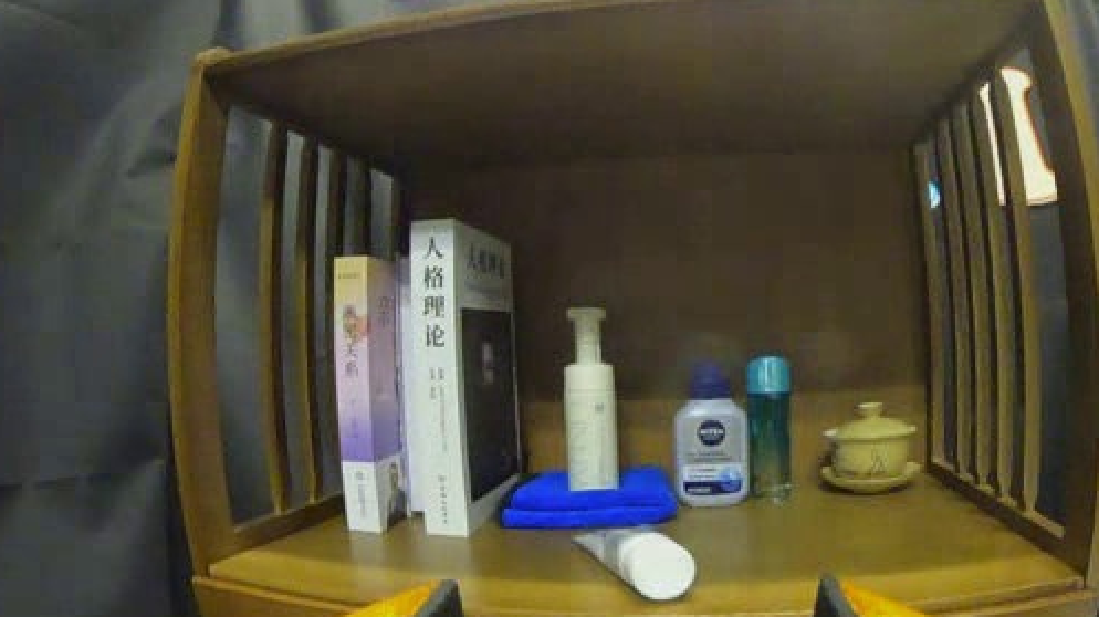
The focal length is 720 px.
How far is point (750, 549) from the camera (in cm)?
46.0
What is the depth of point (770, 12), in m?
0.403
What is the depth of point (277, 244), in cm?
49.5
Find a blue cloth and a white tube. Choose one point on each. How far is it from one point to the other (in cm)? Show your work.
Blue cloth: pixel (547, 503), depth: about 53.0 cm
White tube: pixel (635, 551), depth: about 37.5 cm
Gap in the image plane: about 7.5 cm
Depth gap = 53.0 - 37.5 = 15.5 cm
Distance = sqrt(gap in the image plane^2 + depth gap^2) = sqrt(7.5^2 + 15.5^2) = 17.2 cm
